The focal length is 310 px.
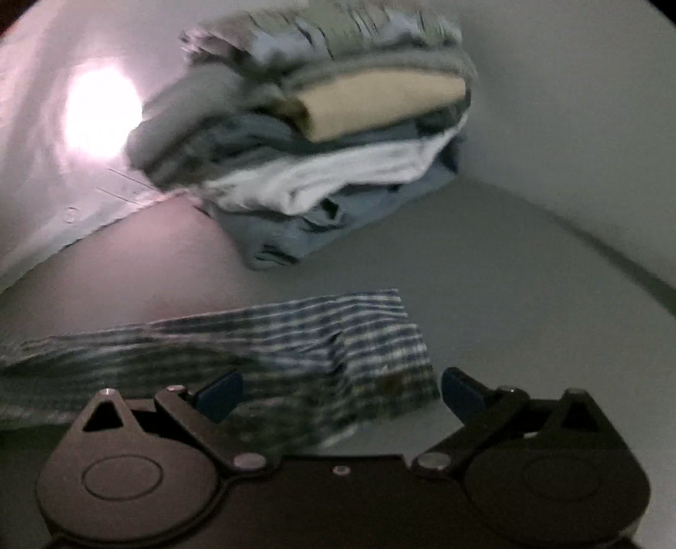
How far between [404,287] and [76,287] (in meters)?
0.346

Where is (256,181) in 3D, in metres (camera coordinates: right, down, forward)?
(-0.067, -0.085, 0.224)

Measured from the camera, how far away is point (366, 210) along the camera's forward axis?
276 millimetres

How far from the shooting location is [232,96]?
195 millimetres

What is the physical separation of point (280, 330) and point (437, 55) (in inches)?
10.97

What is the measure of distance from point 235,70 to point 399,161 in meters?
0.169

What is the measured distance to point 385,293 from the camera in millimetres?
213

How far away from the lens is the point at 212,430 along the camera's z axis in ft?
0.214

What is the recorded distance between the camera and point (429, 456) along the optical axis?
2.23 inches

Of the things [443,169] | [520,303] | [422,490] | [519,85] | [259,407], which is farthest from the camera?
[443,169]

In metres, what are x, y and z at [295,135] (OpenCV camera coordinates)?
(-0.040, -0.127, 0.229)

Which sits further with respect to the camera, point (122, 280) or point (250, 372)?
point (122, 280)

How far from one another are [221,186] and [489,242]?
0.235m

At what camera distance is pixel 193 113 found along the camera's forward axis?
19.0 cm

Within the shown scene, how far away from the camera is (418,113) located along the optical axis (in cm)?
25.5

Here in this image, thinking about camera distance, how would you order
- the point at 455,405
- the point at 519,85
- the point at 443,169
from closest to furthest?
the point at 455,405, the point at 519,85, the point at 443,169

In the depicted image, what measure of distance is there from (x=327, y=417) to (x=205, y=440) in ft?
0.306

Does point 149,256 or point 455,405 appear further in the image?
point 149,256

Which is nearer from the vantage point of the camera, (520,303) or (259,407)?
(259,407)

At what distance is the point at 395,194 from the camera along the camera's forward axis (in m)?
0.303

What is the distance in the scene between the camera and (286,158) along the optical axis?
0.232 m

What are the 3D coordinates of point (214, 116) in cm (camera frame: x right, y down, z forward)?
(-10.0, -13.6, 20.0)
